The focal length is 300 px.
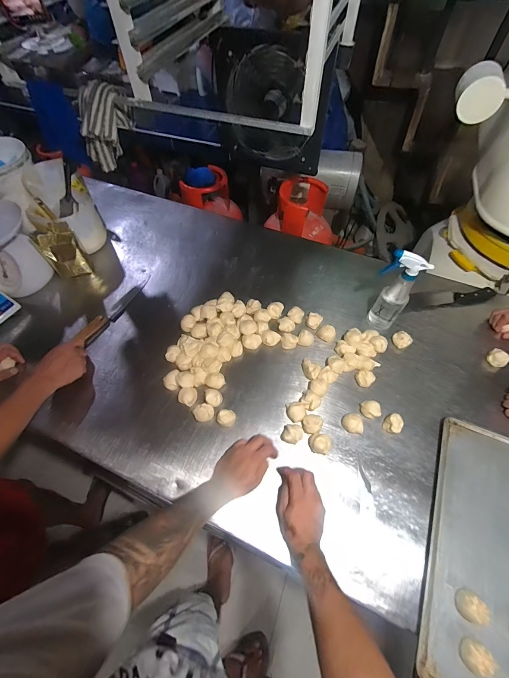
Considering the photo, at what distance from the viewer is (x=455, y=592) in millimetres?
523

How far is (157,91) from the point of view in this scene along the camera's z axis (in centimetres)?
181.2

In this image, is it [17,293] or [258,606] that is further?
[258,606]

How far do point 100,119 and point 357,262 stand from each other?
767mm

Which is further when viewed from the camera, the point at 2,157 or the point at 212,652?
the point at 2,157

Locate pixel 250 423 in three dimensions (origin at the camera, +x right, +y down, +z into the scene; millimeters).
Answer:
(-9, 197, 695)

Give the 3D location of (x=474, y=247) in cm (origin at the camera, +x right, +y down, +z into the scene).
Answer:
(72.2, -30.2, 97.9)

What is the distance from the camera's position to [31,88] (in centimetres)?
73.0

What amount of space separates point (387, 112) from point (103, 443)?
173.0cm

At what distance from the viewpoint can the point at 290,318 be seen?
0.811m

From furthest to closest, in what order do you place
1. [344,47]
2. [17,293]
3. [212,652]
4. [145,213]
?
[145,213] > [17,293] > [344,47] > [212,652]

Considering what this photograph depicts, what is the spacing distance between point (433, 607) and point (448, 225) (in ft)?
3.626

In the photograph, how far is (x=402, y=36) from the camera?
1121 millimetres

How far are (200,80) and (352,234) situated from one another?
4.214 ft

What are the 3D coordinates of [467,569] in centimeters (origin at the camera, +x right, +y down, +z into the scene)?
(38.4, 41.6, 53.8)

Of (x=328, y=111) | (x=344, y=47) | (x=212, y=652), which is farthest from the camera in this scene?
(x=328, y=111)

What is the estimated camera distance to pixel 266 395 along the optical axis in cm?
73.0

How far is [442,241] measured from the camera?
107.9 centimetres

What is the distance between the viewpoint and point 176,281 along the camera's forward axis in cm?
91.7

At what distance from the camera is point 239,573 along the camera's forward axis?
1172mm

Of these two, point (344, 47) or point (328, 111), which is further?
point (328, 111)

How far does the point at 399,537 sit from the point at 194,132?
1990mm

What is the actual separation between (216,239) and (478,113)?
0.765m
